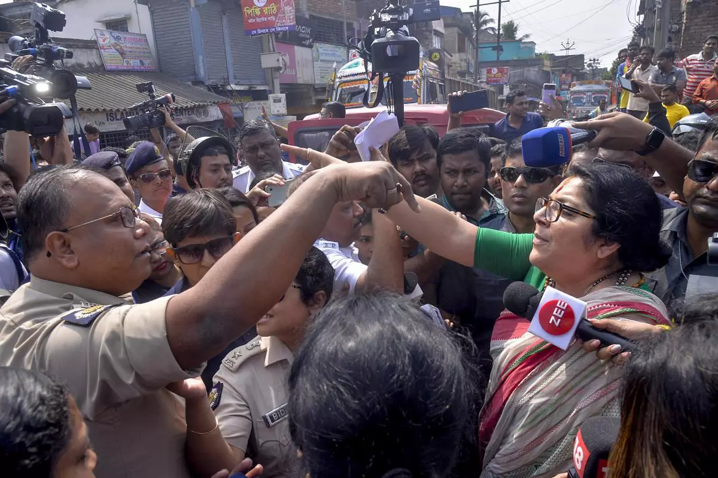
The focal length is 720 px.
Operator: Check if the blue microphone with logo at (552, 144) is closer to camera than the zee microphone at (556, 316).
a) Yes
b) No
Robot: b) No
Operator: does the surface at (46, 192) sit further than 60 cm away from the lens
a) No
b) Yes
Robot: b) Yes
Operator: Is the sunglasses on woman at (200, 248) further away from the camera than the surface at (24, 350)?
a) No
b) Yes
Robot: b) Yes
